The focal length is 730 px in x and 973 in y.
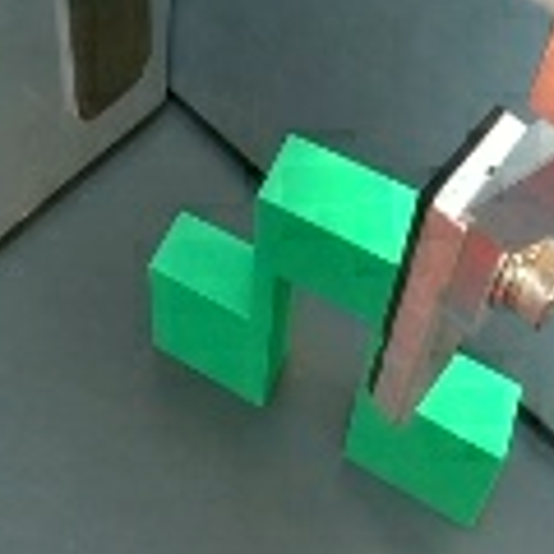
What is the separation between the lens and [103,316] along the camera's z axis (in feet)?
1.188

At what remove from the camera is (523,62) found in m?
0.357

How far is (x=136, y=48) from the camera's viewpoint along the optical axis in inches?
6.59

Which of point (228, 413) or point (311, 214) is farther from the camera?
point (228, 413)

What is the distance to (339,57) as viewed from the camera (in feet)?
1.297

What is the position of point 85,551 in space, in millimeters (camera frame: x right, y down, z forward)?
(-82, 88, 297)

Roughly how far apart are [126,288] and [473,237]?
0.285 metres

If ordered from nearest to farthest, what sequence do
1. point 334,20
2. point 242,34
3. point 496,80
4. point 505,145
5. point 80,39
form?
1. point 505,145
2. point 80,39
3. point 496,80
4. point 334,20
5. point 242,34

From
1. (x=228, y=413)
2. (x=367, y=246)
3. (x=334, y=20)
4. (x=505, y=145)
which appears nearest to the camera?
(x=505, y=145)

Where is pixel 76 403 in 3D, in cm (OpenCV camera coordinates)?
(-9.5, 4.5, 33.4)

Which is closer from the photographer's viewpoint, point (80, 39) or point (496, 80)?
point (80, 39)

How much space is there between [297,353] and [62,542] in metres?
0.133

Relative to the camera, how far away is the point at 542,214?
10.4 centimetres

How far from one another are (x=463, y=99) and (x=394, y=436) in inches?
5.26

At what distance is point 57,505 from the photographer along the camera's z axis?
307 millimetres

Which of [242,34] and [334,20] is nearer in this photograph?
[334,20]

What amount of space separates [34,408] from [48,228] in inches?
3.53

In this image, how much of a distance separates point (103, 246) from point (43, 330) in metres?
0.051

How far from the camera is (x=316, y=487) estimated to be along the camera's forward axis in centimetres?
32.5

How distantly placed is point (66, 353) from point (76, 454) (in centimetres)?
4.5

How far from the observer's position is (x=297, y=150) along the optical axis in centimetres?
28.5

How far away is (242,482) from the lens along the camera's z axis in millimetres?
322

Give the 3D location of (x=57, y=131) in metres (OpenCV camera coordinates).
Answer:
(-0.121, -0.060, 0.395)
